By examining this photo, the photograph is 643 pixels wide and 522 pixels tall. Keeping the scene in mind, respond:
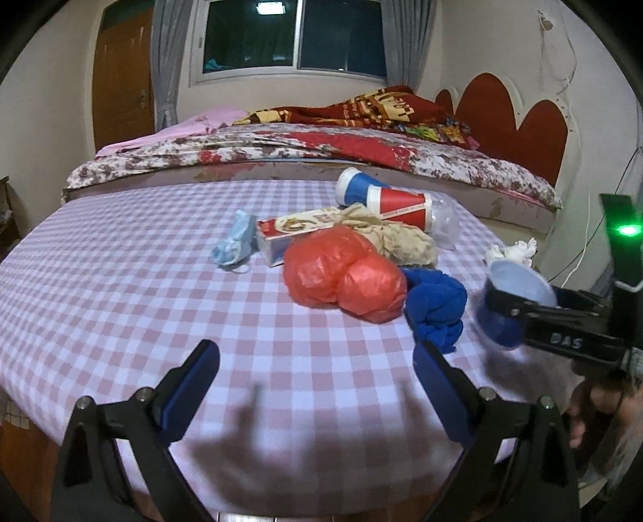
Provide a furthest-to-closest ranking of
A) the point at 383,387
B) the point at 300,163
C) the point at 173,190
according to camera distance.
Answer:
1. the point at 300,163
2. the point at 173,190
3. the point at 383,387

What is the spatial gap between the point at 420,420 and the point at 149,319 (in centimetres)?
23.7

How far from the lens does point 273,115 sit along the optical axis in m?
1.13

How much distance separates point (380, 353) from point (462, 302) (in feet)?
0.26

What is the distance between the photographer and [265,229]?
0.862 feet

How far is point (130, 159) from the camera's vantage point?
1.644 ft

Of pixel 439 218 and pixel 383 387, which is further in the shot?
pixel 439 218

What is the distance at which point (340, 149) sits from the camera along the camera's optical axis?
546 millimetres

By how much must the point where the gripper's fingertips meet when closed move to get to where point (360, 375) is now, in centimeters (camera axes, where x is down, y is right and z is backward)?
(3.8, 3.3, -3.3)

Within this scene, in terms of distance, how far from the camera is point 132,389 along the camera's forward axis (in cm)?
13.0

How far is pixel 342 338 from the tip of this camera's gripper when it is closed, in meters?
0.07

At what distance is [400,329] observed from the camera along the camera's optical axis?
20.0cm

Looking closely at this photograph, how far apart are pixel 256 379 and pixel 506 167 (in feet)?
3.18

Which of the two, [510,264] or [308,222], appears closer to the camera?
[510,264]

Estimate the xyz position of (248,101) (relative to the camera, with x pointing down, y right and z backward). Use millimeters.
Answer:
(-1362, -522, -1545)

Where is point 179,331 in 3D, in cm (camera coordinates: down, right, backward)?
(4.9, -11.4, -18.2)

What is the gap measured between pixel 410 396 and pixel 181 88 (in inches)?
92.55

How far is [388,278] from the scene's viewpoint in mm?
193

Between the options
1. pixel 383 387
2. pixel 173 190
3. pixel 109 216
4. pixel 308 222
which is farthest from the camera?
pixel 173 190

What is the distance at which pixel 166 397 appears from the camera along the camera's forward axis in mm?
64

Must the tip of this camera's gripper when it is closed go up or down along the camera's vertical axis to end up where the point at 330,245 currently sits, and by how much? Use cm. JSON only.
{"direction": "up", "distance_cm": 5.8}

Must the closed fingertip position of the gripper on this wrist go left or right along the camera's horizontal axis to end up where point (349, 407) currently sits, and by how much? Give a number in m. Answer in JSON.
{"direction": "right", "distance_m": 0.023}

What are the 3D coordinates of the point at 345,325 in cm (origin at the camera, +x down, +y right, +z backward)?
(4.4, 2.6, -20.3)

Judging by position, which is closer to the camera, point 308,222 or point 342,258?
point 342,258

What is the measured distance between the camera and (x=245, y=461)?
4.28 inches

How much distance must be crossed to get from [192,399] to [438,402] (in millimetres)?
97
